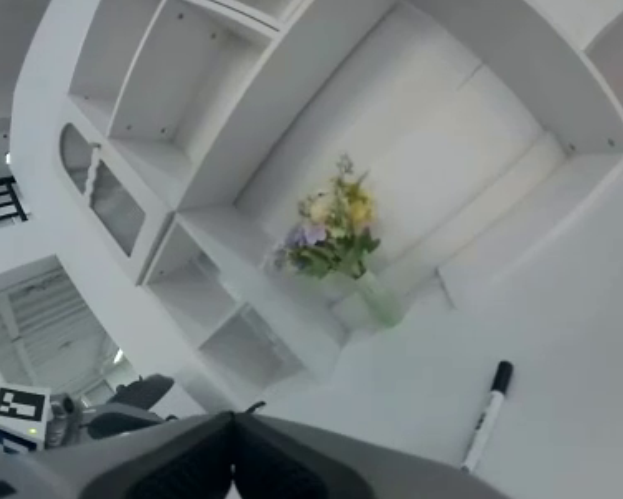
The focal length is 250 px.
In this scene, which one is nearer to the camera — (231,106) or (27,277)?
(231,106)

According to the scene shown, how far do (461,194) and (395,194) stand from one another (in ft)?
0.485

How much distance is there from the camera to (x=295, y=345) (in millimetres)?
497

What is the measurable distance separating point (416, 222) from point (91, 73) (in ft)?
3.427

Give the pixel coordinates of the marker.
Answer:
[484, 416]

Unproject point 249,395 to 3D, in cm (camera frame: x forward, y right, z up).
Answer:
(62.3, -16.1, -41.7)

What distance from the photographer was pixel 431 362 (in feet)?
1.117

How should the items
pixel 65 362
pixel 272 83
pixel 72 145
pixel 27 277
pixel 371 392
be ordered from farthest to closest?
pixel 65 362 → pixel 27 277 → pixel 72 145 → pixel 272 83 → pixel 371 392

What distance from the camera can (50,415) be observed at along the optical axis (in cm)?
11.8

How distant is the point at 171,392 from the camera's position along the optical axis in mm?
800

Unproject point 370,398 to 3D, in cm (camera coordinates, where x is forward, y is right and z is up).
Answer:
(35.7, 10.2, -22.6)

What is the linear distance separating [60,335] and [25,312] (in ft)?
3.042

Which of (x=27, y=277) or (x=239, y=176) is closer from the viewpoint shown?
(x=239, y=176)

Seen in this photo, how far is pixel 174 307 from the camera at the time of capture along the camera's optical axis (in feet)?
2.040

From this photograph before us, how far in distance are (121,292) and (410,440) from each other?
4.521 feet

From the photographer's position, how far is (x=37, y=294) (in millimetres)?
1444

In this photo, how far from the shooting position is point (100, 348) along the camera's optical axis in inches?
126.71

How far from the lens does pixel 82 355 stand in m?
2.765
